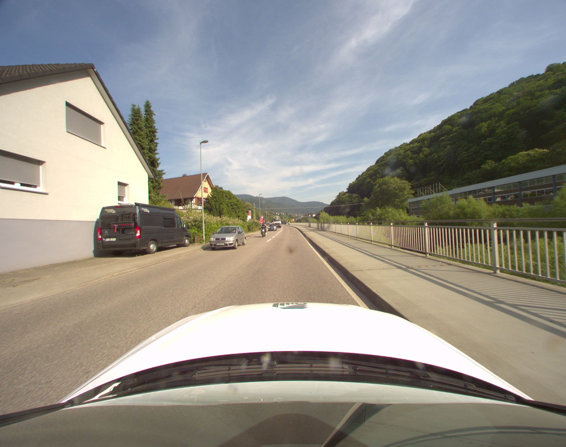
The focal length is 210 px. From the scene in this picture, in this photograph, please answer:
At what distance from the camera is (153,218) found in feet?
36.2

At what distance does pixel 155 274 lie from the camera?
262 inches

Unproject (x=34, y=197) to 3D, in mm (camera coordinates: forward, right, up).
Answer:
(7916, -9447, 922)

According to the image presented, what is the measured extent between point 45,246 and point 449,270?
45.0 feet

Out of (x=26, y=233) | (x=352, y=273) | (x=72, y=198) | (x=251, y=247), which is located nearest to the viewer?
(x=352, y=273)

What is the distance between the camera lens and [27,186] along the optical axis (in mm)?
8161

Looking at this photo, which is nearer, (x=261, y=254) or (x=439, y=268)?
(x=439, y=268)

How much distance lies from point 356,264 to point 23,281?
31.7 ft

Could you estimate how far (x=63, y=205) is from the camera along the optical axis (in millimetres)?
8927

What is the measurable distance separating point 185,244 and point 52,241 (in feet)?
20.5

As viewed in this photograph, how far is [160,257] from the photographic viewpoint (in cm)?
988

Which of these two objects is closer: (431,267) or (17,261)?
(431,267)

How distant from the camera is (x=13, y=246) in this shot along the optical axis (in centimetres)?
726

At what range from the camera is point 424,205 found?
44.0 m

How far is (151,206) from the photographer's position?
11.0 m

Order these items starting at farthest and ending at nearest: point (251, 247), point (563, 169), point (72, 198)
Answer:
point (563, 169)
point (251, 247)
point (72, 198)

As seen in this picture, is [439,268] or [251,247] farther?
[251,247]

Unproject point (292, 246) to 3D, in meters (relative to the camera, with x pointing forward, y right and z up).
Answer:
(13.49, 0.33, -1.53)

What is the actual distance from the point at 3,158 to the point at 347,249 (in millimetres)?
13214

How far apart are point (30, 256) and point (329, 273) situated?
1072cm

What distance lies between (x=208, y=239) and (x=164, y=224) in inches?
233

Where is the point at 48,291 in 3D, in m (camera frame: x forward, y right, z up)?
(5.03, -5.66, -1.63)

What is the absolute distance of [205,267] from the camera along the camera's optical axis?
295 inches
